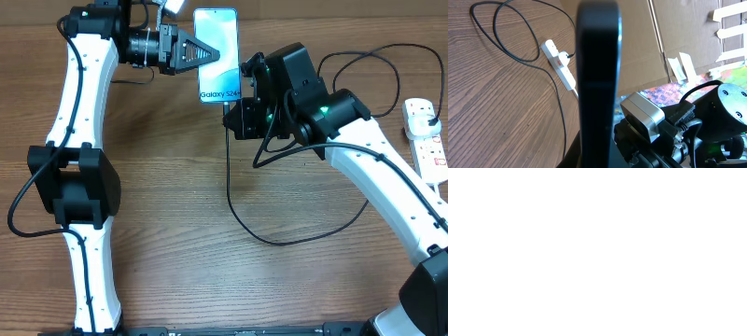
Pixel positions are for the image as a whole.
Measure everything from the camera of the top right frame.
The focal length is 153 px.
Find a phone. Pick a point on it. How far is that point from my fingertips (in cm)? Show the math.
Where the fingertips would meet: pixel (596, 137), depth ≈ 9.5 cm
Phone: pixel (597, 79), depth ≈ 4.6 cm
Ahead = object depth - fingertip depth = 4.6 - 9.5 = -4.9 cm
Right of the fingertips ≈ 0.1 cm
Down from the fingertips ≈ -3.5 cm
Distance = √(ahead² + right² + down²) = √((-4.9)² + 0.1² + (-3.5)²) = 6.0 cm
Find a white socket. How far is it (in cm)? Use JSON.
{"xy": [560, 63], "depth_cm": 53.3}
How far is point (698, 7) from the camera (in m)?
0.759
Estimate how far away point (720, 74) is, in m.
0.921
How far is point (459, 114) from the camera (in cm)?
25.3
